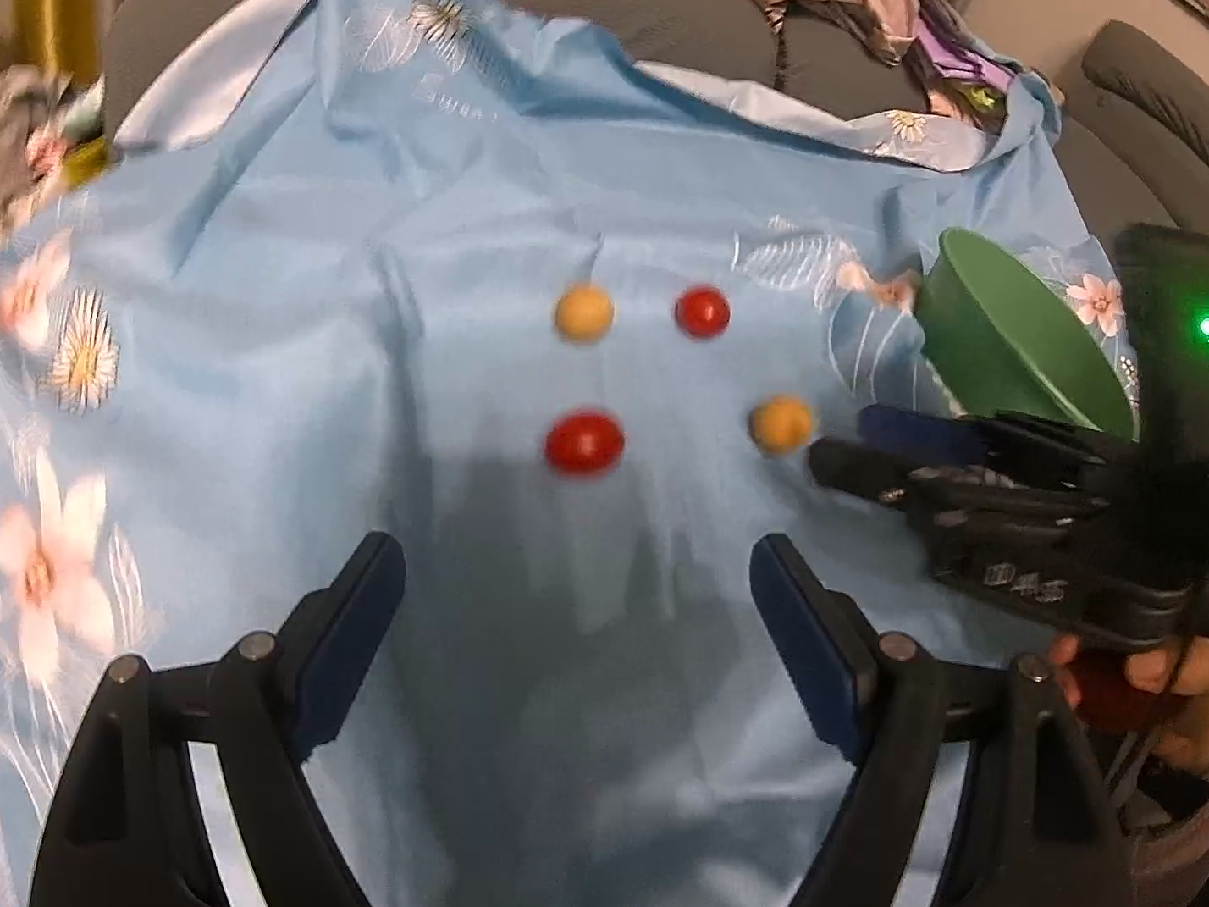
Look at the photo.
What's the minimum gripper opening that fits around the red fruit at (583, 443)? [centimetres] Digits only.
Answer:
3
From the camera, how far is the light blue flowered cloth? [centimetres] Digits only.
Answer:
17
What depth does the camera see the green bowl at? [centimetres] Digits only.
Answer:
21
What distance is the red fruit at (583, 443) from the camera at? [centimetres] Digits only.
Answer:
19
